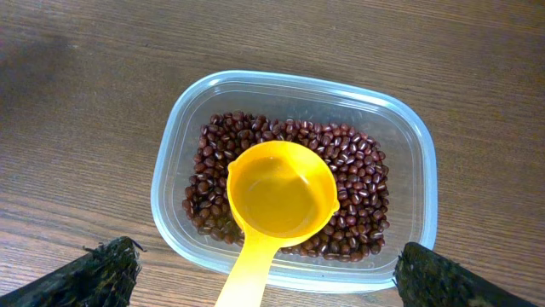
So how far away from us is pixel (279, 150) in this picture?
0.178 metres
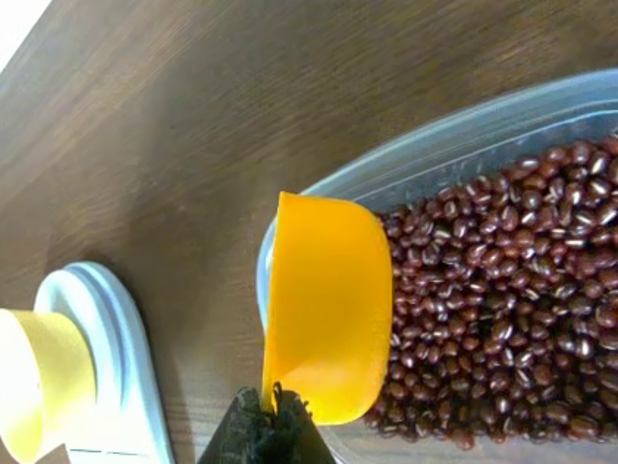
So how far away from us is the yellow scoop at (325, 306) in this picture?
0.113 metres
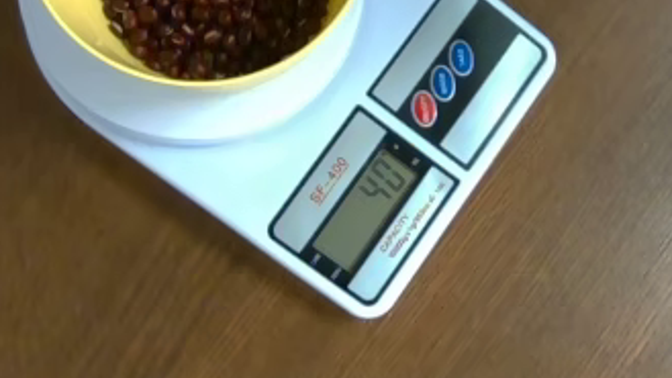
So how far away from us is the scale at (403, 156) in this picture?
0.288 metres
